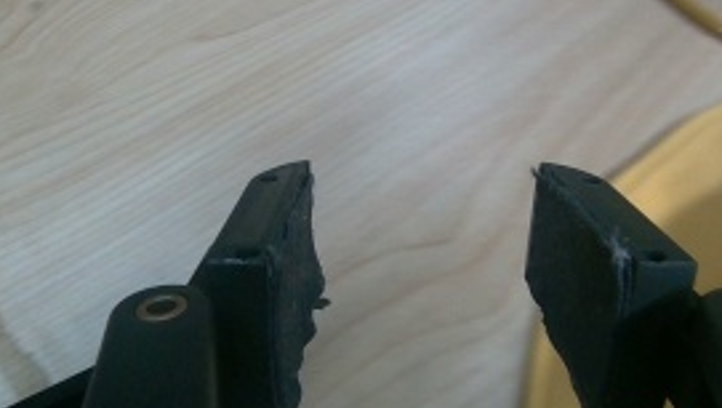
the spot at (574, 278) compared to the spot at (65, 166), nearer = the spot at (574, 278)
the spot at (651, 308) compared to the spot at (225, 209), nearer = the spot at (651, 308)
Euclidean the spot at (363, 390)–the spot at (574, 278) = 9.3 cm
the spot at (190, 172) distance to camera = 18.6 cm
the spot at (363, 390) distance to camera = 16.4 cm
distance from camera to the spot at (635, 172) = 18.4 cm
